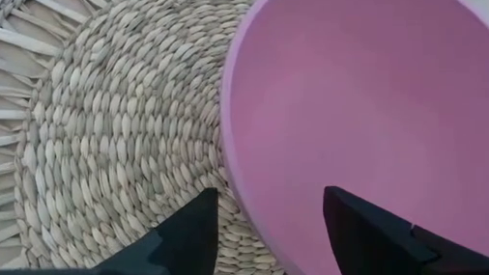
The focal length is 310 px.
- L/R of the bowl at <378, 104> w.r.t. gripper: right
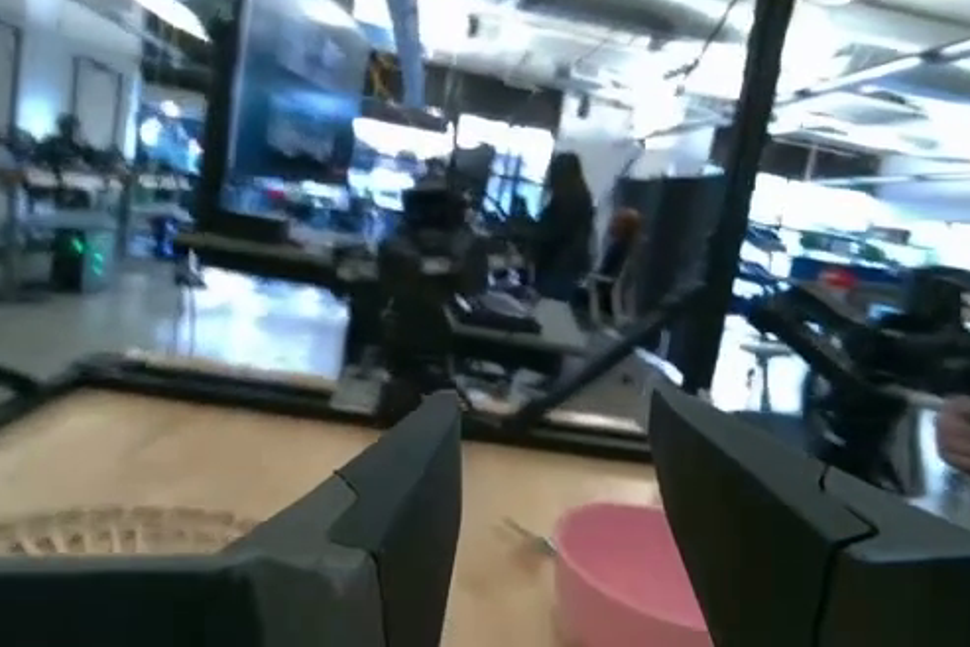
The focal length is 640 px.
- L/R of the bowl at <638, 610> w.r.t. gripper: right
